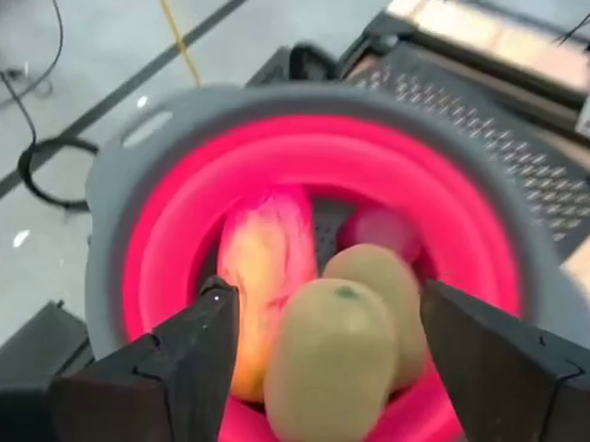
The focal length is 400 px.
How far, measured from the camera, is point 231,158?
22.5cm

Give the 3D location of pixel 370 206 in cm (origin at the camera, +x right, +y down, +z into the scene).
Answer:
(4.5, -0.8, 23.6)

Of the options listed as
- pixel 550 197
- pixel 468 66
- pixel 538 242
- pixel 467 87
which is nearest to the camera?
pixel 538 242

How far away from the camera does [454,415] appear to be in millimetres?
163

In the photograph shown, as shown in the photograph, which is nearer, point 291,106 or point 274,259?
point 274,259

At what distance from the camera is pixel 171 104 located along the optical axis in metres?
0.209

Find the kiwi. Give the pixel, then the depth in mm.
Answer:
(333, 356), 133 mm

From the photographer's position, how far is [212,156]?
0.715ft

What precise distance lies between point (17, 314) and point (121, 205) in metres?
1.311

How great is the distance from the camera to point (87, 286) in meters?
0.156

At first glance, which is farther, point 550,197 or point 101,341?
point 550,197

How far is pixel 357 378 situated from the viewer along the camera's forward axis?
0.132 meters

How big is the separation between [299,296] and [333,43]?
1947 mm

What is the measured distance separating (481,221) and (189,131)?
0.152m

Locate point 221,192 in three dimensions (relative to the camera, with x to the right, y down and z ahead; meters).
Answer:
(-0.041, -0.016, 0.225)

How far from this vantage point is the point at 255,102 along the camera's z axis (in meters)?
0.213

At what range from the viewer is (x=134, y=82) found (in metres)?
1.760

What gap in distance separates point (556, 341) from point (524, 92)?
539 mm
